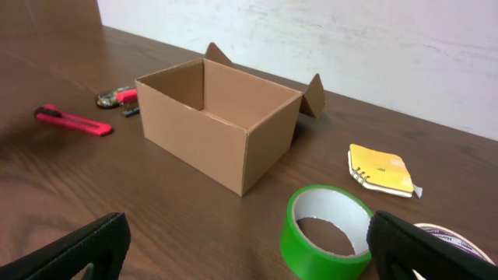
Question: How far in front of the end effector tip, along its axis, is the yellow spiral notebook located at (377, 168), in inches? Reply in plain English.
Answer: Ignoring sideways offset, the yellow spiral notebook located at (377, 168) is ahead of the fingertips along the tool axis by 9.2 inches.

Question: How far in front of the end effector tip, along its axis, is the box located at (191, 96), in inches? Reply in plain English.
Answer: Ignoring sideways offset, the box located at (191, 96) is ahead of the fingertips along the tool axis by 14.0 inches.

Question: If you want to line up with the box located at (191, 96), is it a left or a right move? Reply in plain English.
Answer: From the hand's current position, the box located at (191, 96) is to the left.

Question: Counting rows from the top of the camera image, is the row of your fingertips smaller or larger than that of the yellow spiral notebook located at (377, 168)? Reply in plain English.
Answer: The row number is larger for the fingertips.

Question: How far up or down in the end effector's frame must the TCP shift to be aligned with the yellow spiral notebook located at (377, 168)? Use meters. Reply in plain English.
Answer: The gripper's vertical error to the yellow spiral notebook located at (377, 168), expressed in its own frame, is 0.114 meters down.

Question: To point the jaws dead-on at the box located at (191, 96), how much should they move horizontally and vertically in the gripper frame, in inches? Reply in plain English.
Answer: To center the box located at (191, 96) on the tool axis, the gripper moves 3.9 inches left and 1.7 inches down.

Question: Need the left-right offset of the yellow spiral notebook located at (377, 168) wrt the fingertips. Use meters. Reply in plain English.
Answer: Laterally, the yellow spiral notebook located at (377, 168) lies away from the gripper tips by 0.183 meters right.

